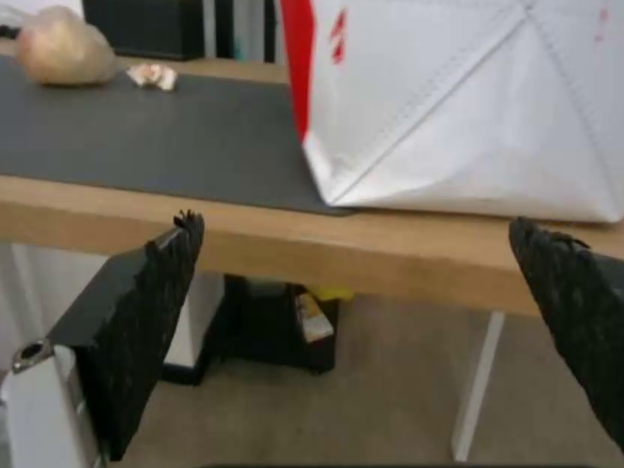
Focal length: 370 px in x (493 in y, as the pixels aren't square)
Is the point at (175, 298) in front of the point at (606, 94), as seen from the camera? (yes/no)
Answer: yes
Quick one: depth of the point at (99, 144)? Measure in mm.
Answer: 307
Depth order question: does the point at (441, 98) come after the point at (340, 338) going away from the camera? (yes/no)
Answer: no
